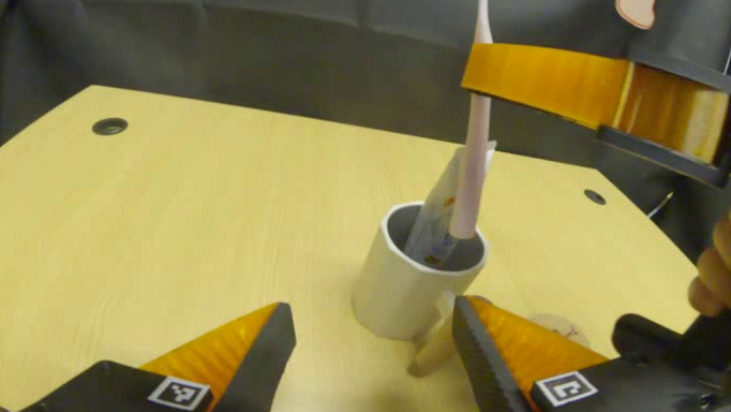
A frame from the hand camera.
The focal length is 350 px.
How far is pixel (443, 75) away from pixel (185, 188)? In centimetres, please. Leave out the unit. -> 48.3
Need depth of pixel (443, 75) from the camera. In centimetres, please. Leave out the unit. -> 57.6
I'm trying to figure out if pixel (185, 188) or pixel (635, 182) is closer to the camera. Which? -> pixel (185, 188)
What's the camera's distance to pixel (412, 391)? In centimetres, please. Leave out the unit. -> 23.1
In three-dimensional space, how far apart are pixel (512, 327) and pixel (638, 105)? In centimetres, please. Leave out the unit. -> 10.3
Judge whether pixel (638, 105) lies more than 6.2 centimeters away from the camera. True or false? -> True
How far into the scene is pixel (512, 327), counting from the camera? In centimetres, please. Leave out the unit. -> 11.9
